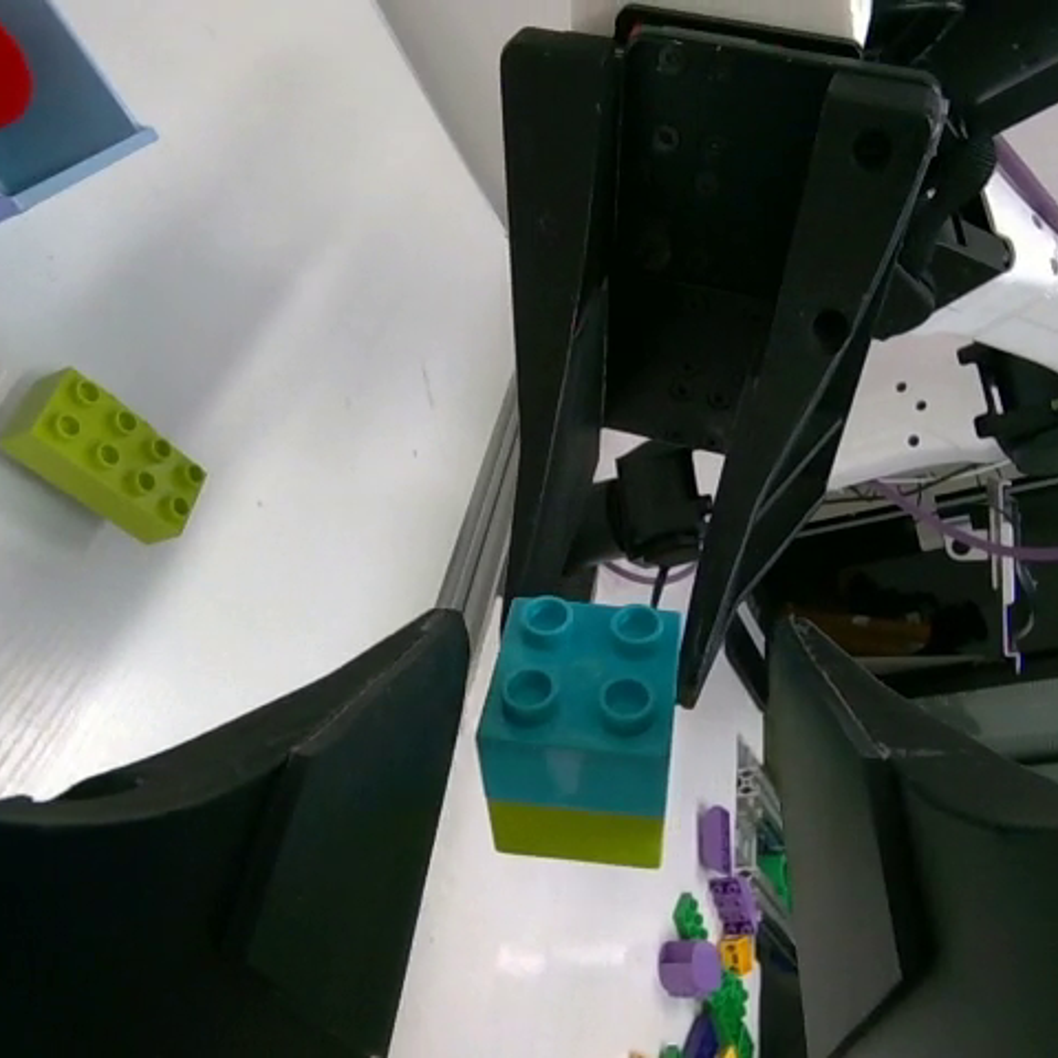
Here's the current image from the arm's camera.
> If you slide a card upward over the picture from the bottom, which of the lime green brick seen at (76, 435) or the cyan brick seen at (576, 732) disappears later?
The lime green brick
> Suppose the right side of the image were blacked out. Would the lime green brick seen at (76, 435) be hidden?
No
> In the camera's view, which way would the cyan brick seen at (576, 732) need to slide to line up with the lime green brick seen at (76, 435): right or left?
Left
> If this were one lens of a stereo pair, which would show the larger disparity between left and right images: the lime green brick seen at (76, 435) or the cyan brick seen at (576, 732)?
The cyan brick
